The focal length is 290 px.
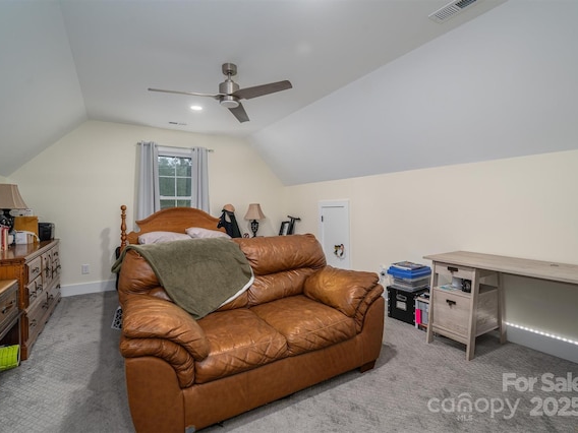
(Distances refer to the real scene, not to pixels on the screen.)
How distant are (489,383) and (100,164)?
4.99m

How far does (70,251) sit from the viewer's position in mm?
3915

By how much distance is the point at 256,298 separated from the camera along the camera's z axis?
2.32m

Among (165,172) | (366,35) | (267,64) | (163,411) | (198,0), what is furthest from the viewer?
(165,172)

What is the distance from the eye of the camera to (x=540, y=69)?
1.98m

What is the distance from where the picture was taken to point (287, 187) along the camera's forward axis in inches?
221

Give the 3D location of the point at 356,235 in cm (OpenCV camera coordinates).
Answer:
(96, 27, 411)

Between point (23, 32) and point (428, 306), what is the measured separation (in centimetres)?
371

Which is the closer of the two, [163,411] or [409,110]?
[163,411]

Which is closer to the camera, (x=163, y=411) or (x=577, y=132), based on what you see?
(x=163, y=411)

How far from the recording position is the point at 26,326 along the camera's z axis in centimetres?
221

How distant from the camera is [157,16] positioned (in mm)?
1915

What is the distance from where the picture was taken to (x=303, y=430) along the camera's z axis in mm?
1551

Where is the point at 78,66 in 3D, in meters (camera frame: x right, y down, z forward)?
(-1.90, -1.35, 2.54)

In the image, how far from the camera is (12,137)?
9.03 feet

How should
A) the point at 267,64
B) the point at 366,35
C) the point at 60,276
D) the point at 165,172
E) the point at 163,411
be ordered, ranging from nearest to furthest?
the point at 163,411 → the point at 366,35 → the point at 267,64 → the point at 60,276 → the point at 165,172

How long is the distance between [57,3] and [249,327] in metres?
2.37

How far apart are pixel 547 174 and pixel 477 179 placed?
20.1 inches

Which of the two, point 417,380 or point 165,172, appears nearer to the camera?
point 417,380

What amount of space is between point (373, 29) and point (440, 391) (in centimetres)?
252

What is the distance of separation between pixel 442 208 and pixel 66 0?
11.6 feet

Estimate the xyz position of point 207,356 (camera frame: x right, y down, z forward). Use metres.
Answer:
(-0.43, 0.74, 1.50)

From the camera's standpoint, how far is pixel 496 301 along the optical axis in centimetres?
254
